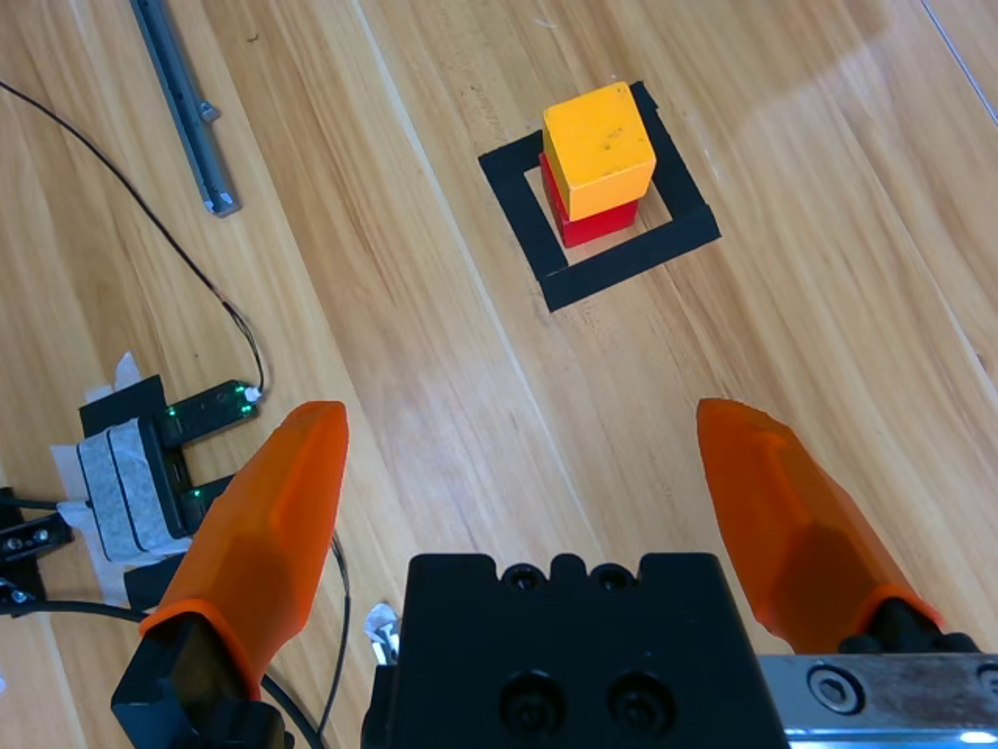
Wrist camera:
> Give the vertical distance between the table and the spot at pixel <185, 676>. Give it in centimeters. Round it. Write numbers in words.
twenty-six centimetres
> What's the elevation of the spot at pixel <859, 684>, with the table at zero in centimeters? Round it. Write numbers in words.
twenty-six centimetres
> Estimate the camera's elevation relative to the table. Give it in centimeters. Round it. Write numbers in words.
thirty-four centimetres
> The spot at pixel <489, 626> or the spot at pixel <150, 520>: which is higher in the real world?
the spot at pixel <489, 626>
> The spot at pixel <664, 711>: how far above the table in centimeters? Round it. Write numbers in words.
twenty-seven centimetres
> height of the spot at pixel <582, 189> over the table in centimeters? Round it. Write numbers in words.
eight centimetres
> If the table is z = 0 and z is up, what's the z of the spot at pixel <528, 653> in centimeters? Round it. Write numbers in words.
twenty-seven centimetres
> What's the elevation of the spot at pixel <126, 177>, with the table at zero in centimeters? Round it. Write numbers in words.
zero centimetres
